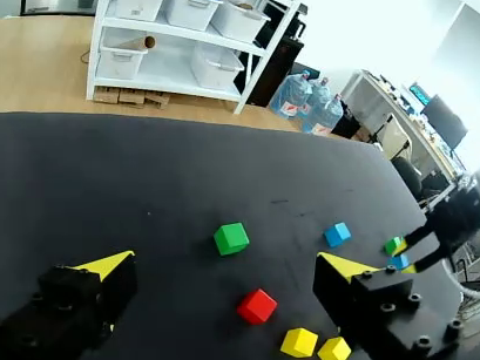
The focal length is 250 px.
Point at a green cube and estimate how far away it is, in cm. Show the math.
Position in the image: (230, 237)
Edge pixels: (216, 243), (246, 233)
Size in pixels = √((246 - 216)² + (243 - 233)²) = 32 px
Actual size ≈ 4.0 cm
Depth = focal length × actual size / size in pixels = 250 × 4.0 / 32 = 31.2 cm
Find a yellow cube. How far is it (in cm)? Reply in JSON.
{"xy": [298, 345], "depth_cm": 22.2}
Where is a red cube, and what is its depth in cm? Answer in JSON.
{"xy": [256, 307], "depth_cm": 24.2}
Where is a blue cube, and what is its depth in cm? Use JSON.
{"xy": [337, 233], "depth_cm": 37.6}
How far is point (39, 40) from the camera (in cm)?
160.8
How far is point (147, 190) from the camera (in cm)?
32.3
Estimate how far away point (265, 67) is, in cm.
182.7
